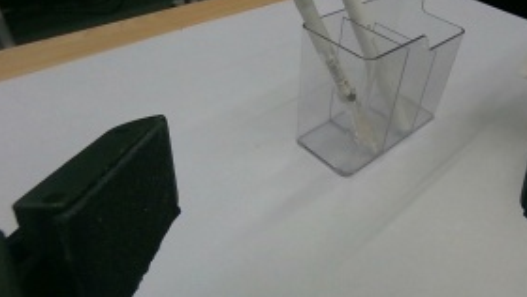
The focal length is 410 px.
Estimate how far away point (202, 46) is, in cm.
44.4
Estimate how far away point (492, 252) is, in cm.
27.2
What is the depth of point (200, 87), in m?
0.386
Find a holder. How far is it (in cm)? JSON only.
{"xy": [349, 130], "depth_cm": 29.3}
